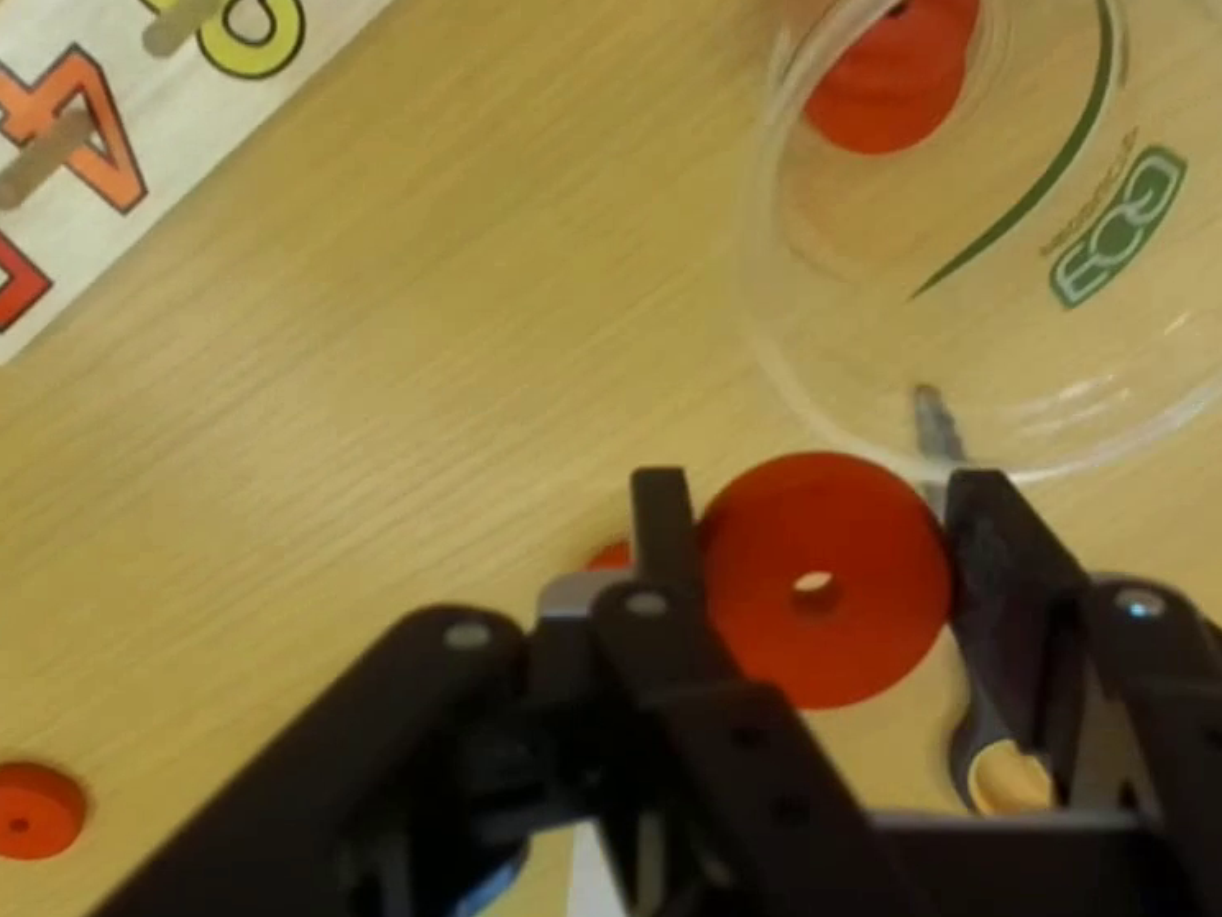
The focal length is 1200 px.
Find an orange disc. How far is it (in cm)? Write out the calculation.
Pixel: (822, 541)
Edges: (789, 456), (862, 698)
Size in the image = √((862 − 789)² + (698 − 456)²) = 253 px
True size ≈ 3.6 cm
Depth = focal length × true size ÷ size in the image = 1200 × 3.6 ÷ 253 = 17.1 cm
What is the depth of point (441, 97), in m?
0.281
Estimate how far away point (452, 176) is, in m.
0.291
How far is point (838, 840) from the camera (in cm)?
8.4
